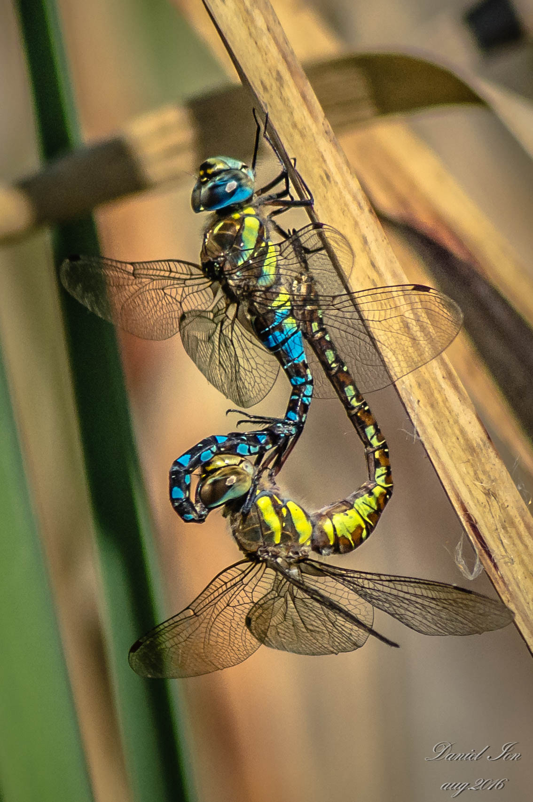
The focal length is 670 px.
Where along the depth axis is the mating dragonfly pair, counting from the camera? 89 millimeters
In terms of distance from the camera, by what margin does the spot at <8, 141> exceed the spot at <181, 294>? 24 millimeters
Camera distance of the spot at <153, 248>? 107 millimeters
